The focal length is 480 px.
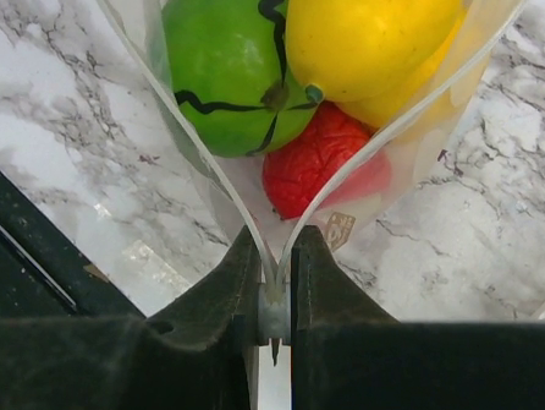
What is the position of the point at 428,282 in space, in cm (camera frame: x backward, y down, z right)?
(-30.4, 4.9, 10.0)

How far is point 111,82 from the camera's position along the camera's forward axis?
1.145ft

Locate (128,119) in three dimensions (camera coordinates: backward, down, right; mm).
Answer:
(-344, -61, -101)

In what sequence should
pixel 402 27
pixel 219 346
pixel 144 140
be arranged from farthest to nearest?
pixel 144 140 > pixel 402 27 > pixel 219 346

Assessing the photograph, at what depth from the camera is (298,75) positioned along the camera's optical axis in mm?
160

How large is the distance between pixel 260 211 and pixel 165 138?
86 mm

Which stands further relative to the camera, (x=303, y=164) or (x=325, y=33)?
(x=303, y=164)

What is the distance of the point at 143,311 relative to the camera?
32.6cm

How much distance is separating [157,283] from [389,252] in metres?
0.154

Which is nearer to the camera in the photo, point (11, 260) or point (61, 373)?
point (61, 373)

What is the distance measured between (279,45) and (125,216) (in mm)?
198

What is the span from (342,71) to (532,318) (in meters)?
0.221

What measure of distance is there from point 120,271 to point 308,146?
173 millimetres

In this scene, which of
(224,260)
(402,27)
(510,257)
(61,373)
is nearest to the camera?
(61,373)

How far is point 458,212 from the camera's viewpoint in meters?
0.306

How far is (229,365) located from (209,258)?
10.10 inches

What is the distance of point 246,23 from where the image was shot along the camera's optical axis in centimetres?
18.1

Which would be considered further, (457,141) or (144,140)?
(144,140)

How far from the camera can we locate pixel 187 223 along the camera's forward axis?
329mm

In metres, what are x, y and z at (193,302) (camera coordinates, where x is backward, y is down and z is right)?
(-0.089, 0.017, -0.014)

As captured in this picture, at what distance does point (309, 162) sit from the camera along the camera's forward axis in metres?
0.226

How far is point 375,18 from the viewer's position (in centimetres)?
14.1

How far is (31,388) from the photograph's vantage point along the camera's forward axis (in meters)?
0.032
